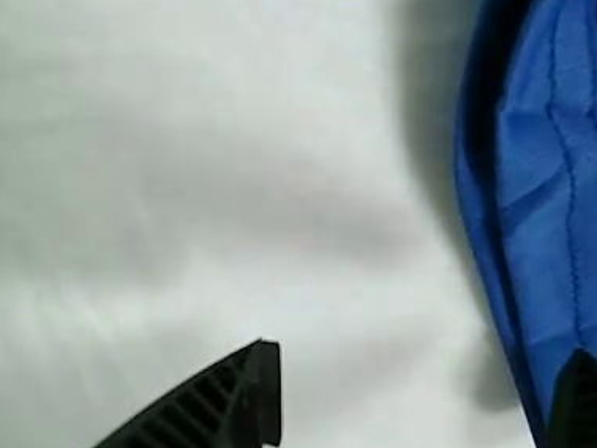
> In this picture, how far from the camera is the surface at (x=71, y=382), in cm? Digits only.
14.9
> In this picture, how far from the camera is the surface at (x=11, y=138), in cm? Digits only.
11.9
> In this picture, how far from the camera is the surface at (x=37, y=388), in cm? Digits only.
14.9
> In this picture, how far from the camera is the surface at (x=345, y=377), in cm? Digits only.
15.7
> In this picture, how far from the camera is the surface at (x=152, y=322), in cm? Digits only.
14.3
